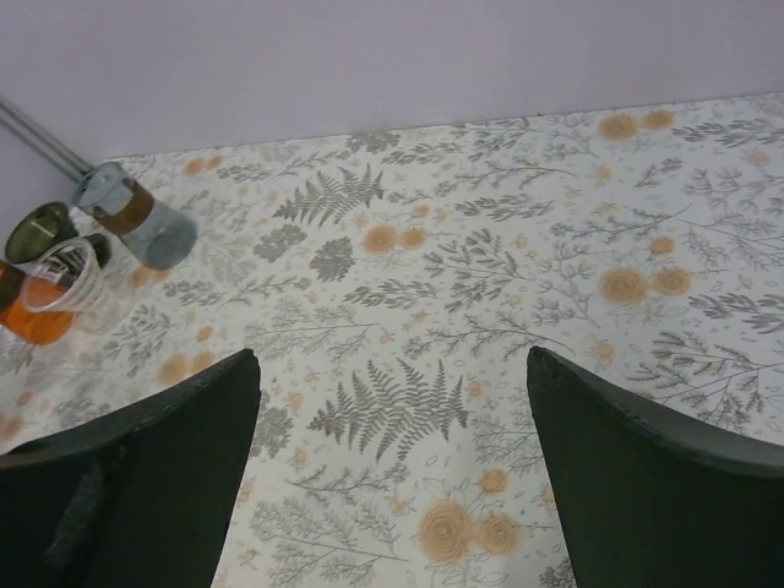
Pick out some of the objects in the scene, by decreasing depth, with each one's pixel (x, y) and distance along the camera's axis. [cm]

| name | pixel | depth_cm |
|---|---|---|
| dark green cup | [49, 224] | 66.3 |
| clear plastic cup | [69, 276] | 64.1 |

